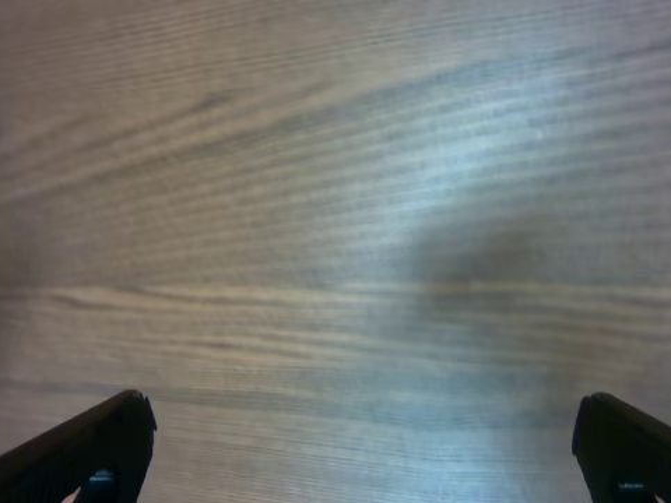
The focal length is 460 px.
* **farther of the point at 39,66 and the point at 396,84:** the point at 39,66
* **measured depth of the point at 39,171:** 336 mm
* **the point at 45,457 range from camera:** 68 mm
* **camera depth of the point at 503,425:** 255 mm
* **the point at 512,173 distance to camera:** 237 mm
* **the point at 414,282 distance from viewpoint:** 261 mm
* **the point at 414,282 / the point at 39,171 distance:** 278 mm
